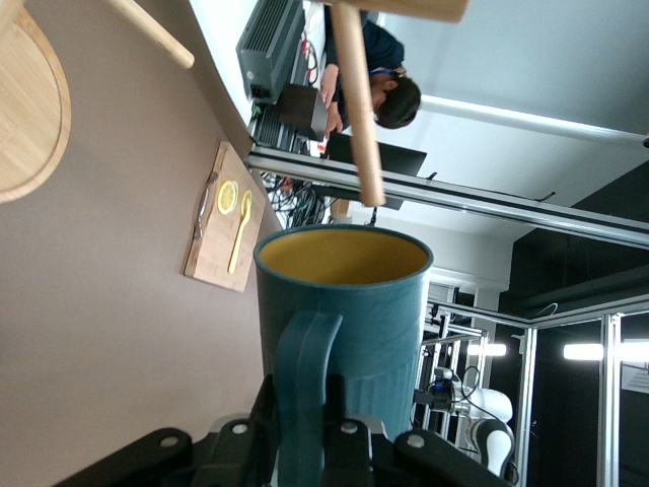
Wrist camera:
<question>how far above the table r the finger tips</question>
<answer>about 0.260 metres</answer>
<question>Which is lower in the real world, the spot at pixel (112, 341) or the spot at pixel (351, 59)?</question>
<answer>the spot at pixel (112, 341)</answer>
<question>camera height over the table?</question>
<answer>about 0.271 metres</answer>
